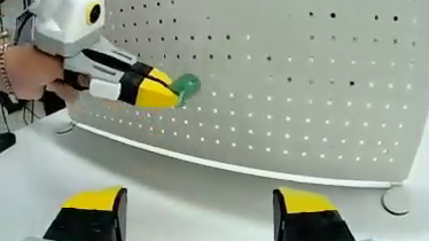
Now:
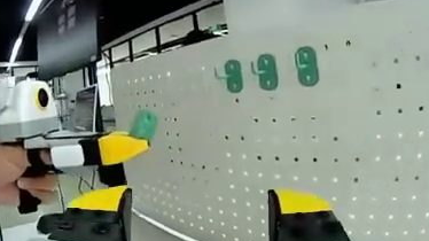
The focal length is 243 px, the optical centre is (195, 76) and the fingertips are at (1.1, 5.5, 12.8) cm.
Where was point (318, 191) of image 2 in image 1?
[254, 90]
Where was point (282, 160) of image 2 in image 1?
[216, 58]
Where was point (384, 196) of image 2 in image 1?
[318, 99]
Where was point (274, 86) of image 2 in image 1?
out of view
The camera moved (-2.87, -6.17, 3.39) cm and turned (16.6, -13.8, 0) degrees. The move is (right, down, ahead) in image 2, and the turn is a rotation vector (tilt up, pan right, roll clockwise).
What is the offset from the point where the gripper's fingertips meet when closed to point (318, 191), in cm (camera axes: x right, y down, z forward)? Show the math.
Same point in image 1: (254, 90)
Lens distortion: too large to triangulate
Estimated depth ≈ 24.6 cm
Right of the camera ≈ 15.0 cm
Down from the camera ≈ 14.0 cm
From the fingertips = (right, down, depth) - fingertips = (15.0, 14.0, 24.6) - (1.1, 5.5, 12.8) = (13.9, 8.5, 11.8) cm
Between the fingers? no
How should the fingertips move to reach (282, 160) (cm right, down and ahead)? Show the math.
Same point in image 1: (216, 58)
Lens distortion: too large to triangulate
Estimated depth ≈ 28.0 cm
Right of the camera ≈ 11.0 cm
Down from the camera ≈ 10.5 cm
From the fingertips = (right, down, depth) - fingertips = (11.0, 10.5, 28.0) - (1.1, 5.5, 12.8) = (9.9, 5.0, 15.2) cm
Between the fingers? no
